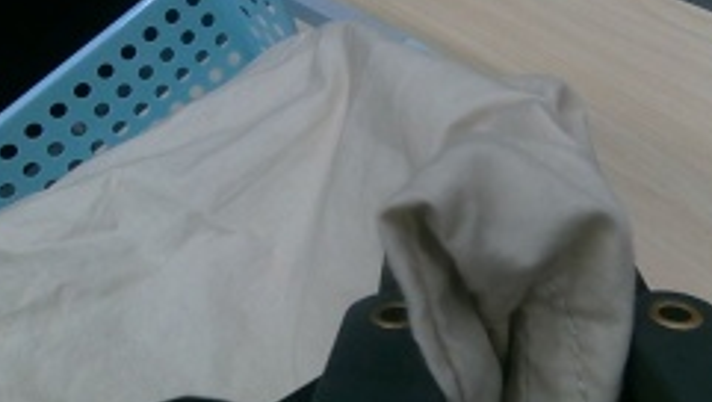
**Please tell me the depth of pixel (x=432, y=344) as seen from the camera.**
2.7 inches

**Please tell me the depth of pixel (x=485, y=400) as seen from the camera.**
2.7 inches

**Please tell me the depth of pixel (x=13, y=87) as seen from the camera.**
41.9 inches

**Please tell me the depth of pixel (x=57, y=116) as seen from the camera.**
13.6 inches

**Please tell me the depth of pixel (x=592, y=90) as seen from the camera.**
13.2 inches

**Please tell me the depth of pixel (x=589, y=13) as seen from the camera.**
14.3 inches

